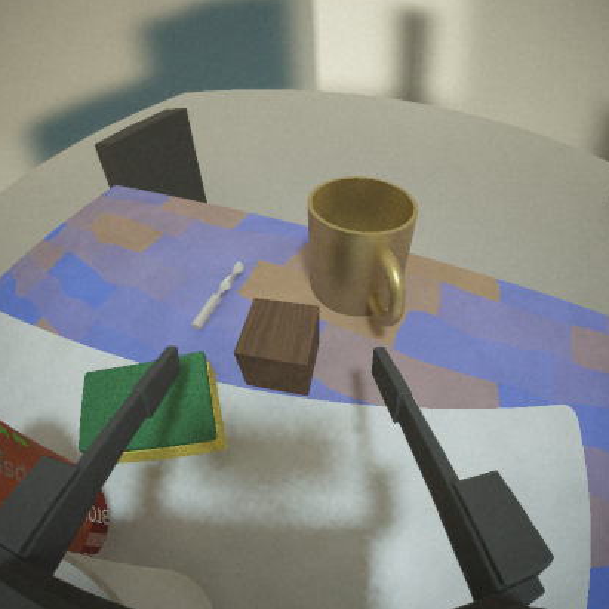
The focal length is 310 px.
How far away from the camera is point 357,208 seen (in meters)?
0.252

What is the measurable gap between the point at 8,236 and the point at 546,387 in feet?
10.050

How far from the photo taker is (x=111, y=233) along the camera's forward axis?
1.090ft

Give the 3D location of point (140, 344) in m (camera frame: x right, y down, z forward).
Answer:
(-0.131, 0.035, 0.228)

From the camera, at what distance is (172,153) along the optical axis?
1.246 m

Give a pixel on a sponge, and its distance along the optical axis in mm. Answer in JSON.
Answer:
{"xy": [172, 421], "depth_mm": 157}

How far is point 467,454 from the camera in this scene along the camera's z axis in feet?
0.537

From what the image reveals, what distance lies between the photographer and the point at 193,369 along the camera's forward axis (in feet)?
0.587

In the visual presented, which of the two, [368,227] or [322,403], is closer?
[322,403]

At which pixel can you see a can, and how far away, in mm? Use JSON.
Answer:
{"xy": [5, 455], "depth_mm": 78}

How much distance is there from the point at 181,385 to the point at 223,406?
3.5 centimetres

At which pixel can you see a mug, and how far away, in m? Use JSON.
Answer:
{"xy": [356, 254], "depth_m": 0.195}

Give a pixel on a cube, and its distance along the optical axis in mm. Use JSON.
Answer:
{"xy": [279, 345], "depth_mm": 177}

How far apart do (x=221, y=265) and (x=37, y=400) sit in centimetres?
21.0

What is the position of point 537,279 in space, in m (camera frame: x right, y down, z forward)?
(1.129, -0.085, 1.231)

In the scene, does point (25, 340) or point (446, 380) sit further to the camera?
point (25, 340)

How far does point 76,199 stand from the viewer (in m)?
1.962

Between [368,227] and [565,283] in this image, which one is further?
[565,283]

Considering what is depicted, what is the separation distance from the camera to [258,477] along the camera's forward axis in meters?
0.164

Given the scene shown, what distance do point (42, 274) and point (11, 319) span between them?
73mm

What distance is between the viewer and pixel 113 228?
1.110 ft
